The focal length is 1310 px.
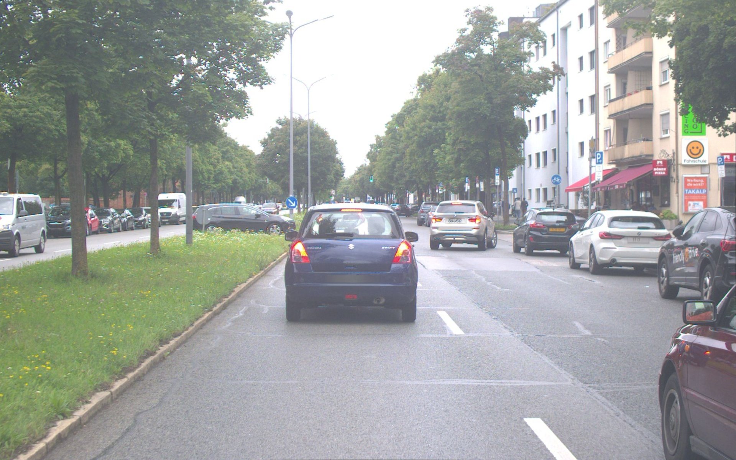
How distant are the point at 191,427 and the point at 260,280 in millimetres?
14851

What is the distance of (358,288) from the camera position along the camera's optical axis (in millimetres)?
15810

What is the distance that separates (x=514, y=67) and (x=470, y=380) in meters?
60.7

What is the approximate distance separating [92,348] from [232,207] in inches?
1778

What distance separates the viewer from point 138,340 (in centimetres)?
1230

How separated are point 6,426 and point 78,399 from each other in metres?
1.41

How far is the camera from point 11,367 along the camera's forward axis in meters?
10.1

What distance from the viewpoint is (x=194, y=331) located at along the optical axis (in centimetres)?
1409

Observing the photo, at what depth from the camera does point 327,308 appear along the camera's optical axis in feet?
54.2

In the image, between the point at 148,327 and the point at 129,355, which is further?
the point at 148,327

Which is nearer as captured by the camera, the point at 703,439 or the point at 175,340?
the point at 703,439

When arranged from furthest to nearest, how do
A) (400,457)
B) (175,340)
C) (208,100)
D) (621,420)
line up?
1. (208,100)
2. (175,340)
3. (621,420)
4. (400,457)

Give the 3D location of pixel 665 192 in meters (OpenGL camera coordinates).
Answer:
(16.16, 1.77, -70.71)

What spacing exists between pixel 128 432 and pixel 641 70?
7060 centimetres

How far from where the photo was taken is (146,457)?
7924 mm

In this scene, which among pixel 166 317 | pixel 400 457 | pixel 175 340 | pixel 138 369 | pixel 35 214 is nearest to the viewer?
pixel 400 457

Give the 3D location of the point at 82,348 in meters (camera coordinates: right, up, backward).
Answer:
(-2.46, -1.06, -11.43)

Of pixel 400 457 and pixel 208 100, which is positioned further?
pixel 208 100

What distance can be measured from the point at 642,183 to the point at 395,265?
173 feet

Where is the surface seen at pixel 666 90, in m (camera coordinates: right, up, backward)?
(15.95, 7.11, -69.56)

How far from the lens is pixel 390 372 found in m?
11.9

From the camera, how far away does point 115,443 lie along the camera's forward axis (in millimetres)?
8241

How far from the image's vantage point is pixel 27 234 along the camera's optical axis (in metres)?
40.1
